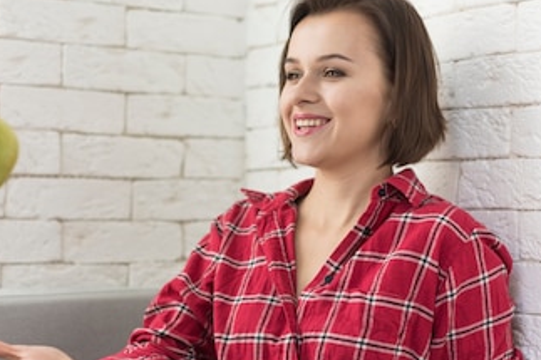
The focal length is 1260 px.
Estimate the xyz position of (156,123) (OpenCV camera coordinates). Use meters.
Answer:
(-0.23, -0.12, 2.59)

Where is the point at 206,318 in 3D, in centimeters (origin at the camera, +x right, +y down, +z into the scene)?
(-11, 23, 210)

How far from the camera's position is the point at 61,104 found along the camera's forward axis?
2.46m

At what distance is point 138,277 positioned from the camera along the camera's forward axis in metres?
2.57

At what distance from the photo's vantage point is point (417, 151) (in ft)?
6.66

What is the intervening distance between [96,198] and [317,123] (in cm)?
66

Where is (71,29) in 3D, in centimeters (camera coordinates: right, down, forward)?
(-39, -30, 248)

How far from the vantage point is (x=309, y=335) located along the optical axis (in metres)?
1.91

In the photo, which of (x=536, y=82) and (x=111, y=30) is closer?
(x=536, y=82)

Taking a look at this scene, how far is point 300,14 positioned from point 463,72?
0.29m

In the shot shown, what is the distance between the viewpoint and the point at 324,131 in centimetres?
201

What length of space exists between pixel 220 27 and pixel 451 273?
0.99 metres

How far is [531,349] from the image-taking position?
6.44ft

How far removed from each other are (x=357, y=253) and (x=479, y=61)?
1.30ft

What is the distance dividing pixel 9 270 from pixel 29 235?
8cm

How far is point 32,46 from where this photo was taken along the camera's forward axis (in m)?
2.43

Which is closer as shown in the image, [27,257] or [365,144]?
[365,144]

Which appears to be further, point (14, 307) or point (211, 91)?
point (211, 91)

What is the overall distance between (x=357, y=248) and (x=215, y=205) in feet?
2.46

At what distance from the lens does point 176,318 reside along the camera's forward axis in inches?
81.4

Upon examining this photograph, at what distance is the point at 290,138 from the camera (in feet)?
6.83
